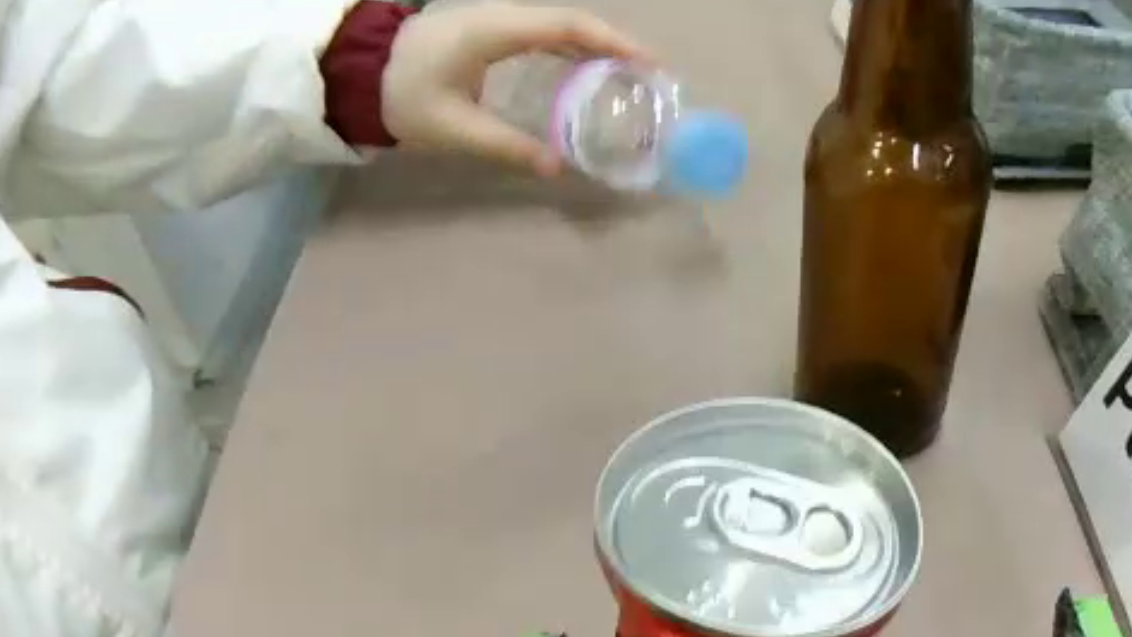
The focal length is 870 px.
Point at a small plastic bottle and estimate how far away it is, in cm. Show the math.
Location: (616, 121)
Edge pixels: (589, 177), (655, 70)
Apparent span = sqrt((655 - 589)^2 + (177 - 70)^2) = 126 px
True span: about 5.5 cm
Depth = focal length * true span / apparent span = 870 * 5.5 / 126 = 38.0 cm
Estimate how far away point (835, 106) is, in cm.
22.9
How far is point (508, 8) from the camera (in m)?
0.37
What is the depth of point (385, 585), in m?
0.27
